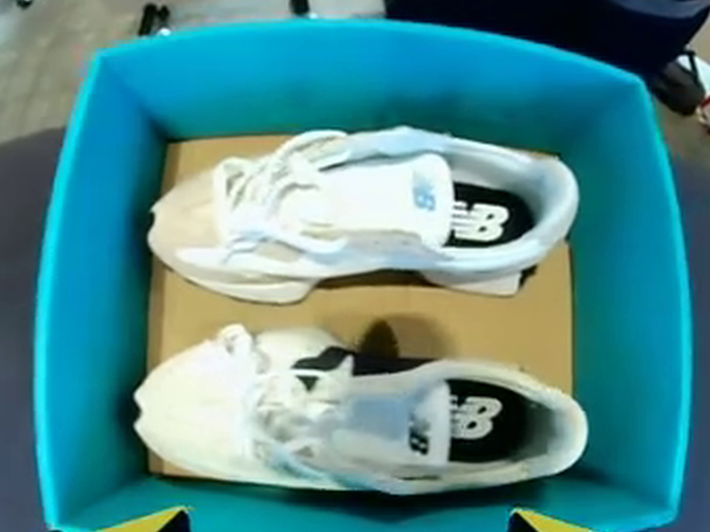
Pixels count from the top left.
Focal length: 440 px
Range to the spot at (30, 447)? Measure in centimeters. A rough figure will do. Around 30 centimeters.
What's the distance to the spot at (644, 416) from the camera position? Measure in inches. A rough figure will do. Around 9 inches.
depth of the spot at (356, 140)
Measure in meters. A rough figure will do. Around 0.25 meters.
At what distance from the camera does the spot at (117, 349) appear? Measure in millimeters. Around 270 millimeters.
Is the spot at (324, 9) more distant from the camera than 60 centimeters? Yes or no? Yes.
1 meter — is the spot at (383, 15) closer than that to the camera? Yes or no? No.
